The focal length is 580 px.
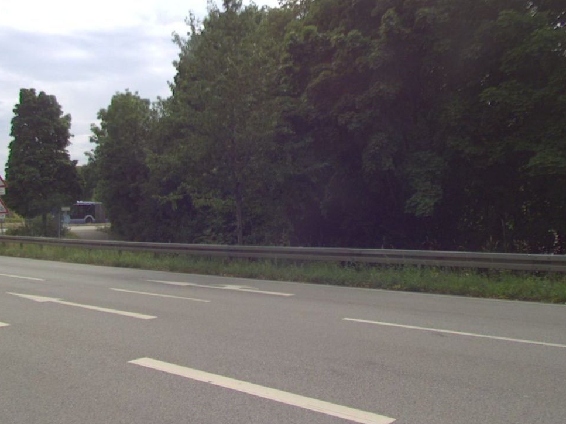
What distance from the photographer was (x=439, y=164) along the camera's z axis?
1798 cm

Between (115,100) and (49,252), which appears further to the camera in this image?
(115,100)

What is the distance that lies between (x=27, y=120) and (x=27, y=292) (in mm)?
33506

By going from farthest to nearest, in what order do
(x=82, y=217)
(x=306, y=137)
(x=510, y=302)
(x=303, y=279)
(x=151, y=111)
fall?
(x=82, y=217)
(x=151, y=111)
(x=306, y=137)
(x=303, y=279)
(x=510, y=302)

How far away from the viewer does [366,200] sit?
28292 millimetres

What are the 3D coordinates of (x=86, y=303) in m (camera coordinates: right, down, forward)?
(-3.65, 1.65, 10.55)

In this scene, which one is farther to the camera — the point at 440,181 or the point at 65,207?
the point at 65,207

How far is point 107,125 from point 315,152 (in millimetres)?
23585

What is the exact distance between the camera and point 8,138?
138 feet

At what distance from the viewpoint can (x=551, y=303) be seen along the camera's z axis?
10471 mm

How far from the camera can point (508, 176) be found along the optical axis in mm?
19044

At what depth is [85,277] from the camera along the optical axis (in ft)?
51.6

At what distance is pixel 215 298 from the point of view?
11119 millimetres

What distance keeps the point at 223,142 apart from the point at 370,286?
7.50 m

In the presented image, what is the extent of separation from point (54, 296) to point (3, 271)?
7.63 metres

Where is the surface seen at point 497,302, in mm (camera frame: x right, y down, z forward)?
(3833, 1576, 10949)

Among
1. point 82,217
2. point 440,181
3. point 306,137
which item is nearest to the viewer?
point 440,181

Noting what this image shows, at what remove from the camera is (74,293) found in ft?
39.3

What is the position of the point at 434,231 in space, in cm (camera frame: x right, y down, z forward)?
(543, 68, 2187)

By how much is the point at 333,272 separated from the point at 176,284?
3.83 metres

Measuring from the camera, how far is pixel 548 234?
19567mm

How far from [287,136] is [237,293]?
9011mm

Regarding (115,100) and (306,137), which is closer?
(306,137)
